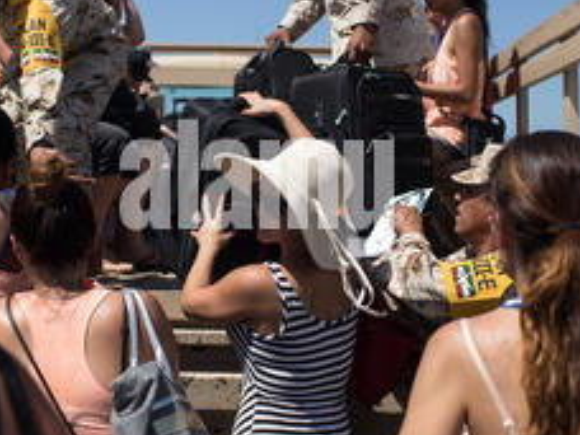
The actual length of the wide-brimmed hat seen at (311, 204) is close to 44 cm.
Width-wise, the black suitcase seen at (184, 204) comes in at 37 cm.
